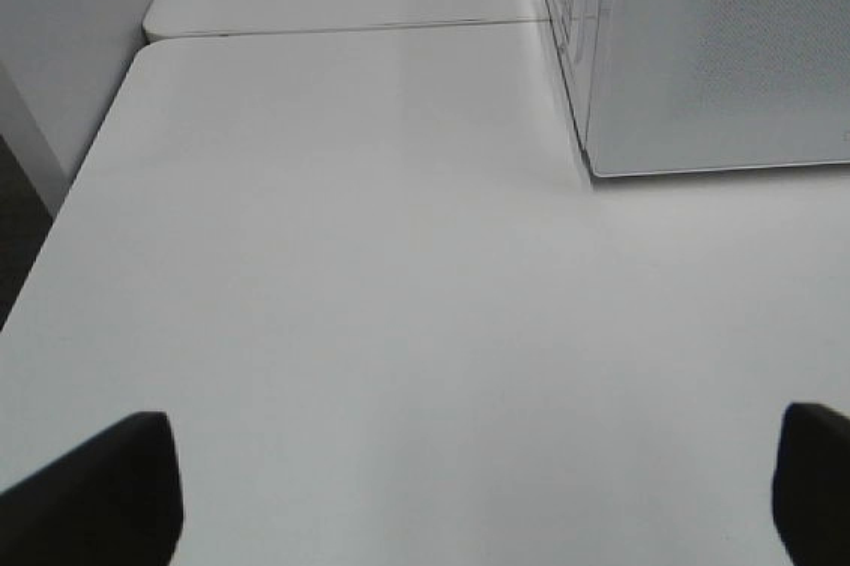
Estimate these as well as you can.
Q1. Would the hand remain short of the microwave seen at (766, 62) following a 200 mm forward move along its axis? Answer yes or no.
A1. yes

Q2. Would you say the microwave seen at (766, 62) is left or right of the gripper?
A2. right

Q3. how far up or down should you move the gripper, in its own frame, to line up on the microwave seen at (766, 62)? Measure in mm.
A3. up 29

